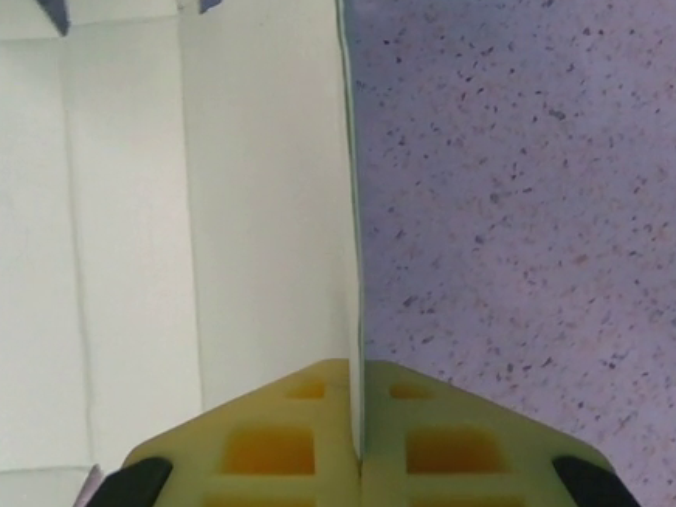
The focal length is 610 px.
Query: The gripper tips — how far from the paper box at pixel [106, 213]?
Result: 138 mm.
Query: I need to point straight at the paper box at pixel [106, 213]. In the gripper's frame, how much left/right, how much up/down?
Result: Left by 83 mm; down by 31 mm.
